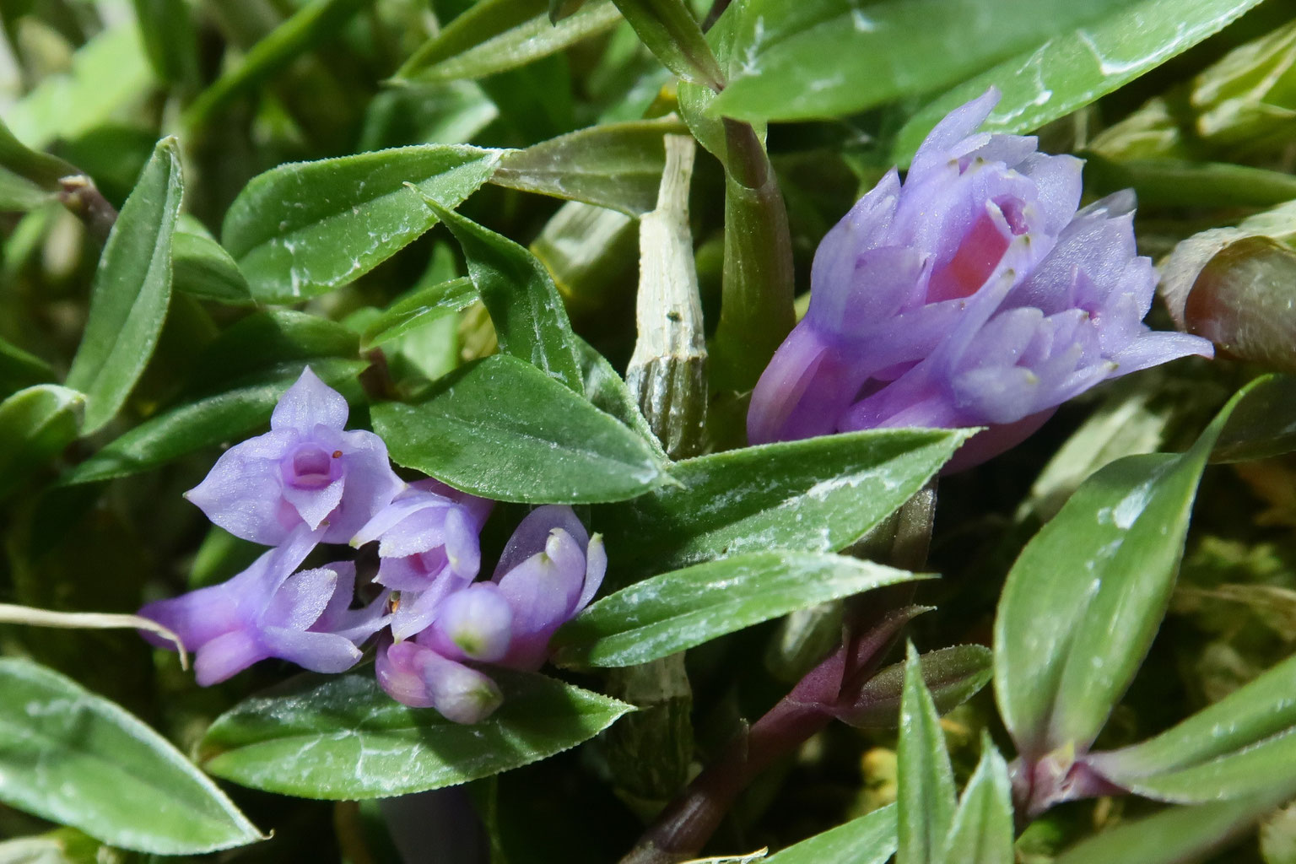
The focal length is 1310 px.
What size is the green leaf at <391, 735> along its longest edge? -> ~1.9 cm
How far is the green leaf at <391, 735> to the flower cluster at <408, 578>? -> ~0.8 cm
